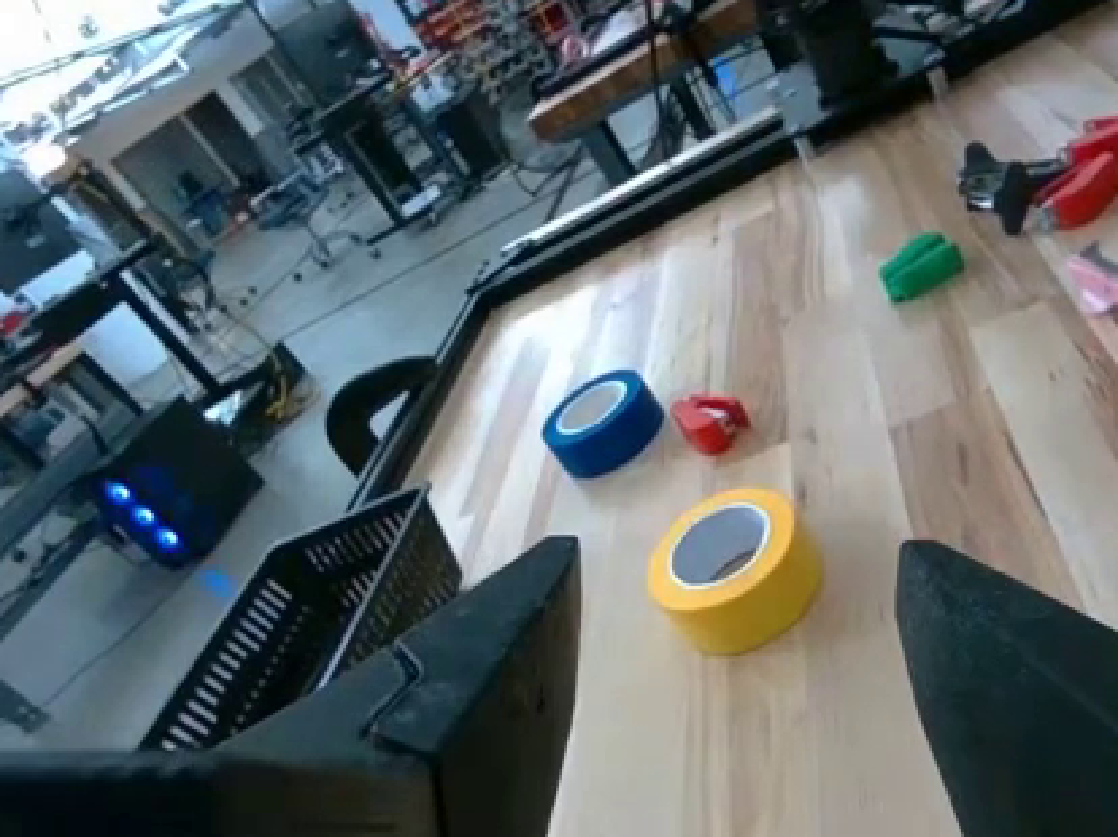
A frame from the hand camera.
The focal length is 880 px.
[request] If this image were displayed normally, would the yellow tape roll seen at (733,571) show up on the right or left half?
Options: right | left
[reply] right
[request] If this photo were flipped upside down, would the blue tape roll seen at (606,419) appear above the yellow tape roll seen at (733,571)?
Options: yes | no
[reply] no
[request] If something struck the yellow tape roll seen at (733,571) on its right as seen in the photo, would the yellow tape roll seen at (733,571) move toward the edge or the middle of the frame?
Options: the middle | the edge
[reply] the middle
